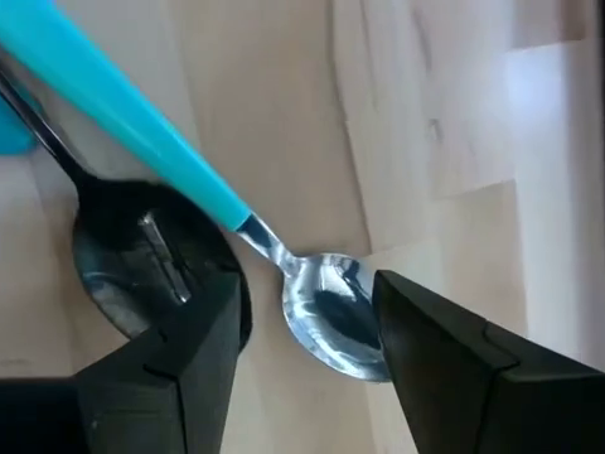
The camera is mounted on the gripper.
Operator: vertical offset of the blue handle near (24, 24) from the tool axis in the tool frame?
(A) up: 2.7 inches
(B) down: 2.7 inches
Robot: A
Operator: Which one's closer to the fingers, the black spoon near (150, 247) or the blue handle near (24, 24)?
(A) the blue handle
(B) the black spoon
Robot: B
